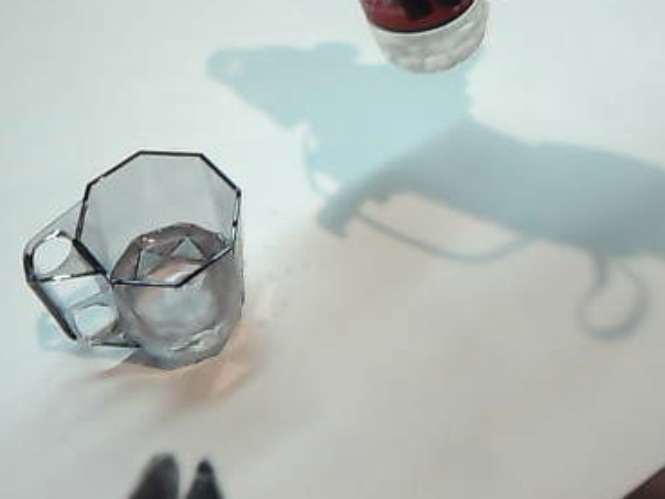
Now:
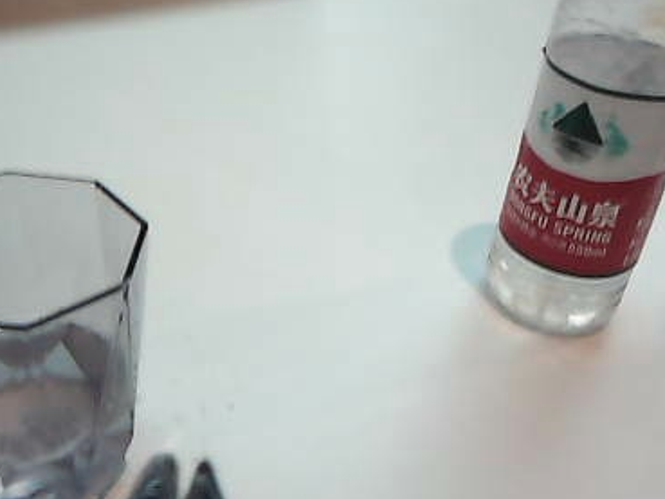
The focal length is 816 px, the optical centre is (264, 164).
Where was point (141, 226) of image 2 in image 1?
[236, 193]
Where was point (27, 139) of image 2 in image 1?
[126, 32]
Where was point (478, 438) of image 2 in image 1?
[479, 277]
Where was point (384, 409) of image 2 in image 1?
[414, 259]
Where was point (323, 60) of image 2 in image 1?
out of view
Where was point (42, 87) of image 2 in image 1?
out of view
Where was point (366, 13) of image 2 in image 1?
out of view
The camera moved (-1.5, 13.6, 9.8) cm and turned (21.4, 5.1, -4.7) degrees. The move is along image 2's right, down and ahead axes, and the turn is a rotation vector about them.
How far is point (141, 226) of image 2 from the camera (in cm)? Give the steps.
Same point in image 1: (236, 193)
Lens distortion: small
Without the rotation = (236, 193) rotated by (-21.4, -5.1, 4.7) degrees = (140, 513)
Parallax in y = 513 - 226 = 287 px
Pixels from centre = 513 - 164 = 349 px
Depth = (focal length × move down - pixels from centre × move ahead) / parallax = (816 × 13.6 - 349 × 9.8) / 287 = (11097.6 - 3420.2) / 287 = 7677.4 / 287 = 26.8 cm
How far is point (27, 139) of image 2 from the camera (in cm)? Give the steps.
Same point in image 1: (126, 32)
Lens distortion: small
Without the rotation = (126, 32) rotated by (-21.4, -5.1, 4.7) degrees = (47, 326)
Parallax in y = 326 - 139 = 187 px
Pixels from centre = 326 - 164 = 162 px
Depth = (focal length × move down - pixels from centre × move ahead) / parallax = (816 × 13.6 - 162 × 9.8) / 187 = (11097.6 - 1587.6) / 187 = 9510 / 187 = 50.9 cm
